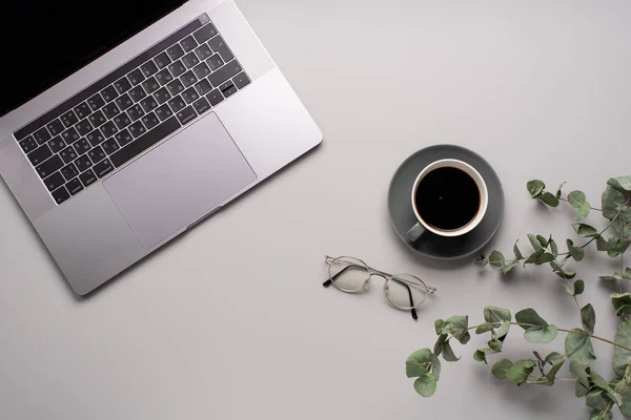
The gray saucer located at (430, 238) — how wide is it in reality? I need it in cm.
13.8

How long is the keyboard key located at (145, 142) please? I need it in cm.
9.2

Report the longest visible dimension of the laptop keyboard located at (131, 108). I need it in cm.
27.5

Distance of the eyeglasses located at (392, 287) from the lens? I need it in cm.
106.8

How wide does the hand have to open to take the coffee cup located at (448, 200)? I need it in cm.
8.9

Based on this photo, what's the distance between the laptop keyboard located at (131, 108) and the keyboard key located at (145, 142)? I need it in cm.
4.4

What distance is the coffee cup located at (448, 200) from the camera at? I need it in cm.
102.4

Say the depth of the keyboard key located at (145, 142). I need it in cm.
107.0

